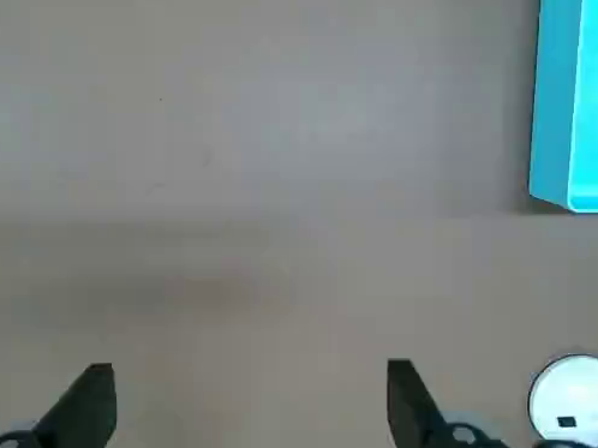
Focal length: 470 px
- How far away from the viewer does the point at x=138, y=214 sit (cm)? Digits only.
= 60.8
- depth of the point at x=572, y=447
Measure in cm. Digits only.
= 9.4
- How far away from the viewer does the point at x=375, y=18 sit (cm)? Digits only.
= 59.2
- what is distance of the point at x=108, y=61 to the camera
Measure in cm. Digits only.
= 57.8
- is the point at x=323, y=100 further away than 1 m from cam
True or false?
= False.
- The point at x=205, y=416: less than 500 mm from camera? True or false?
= False.
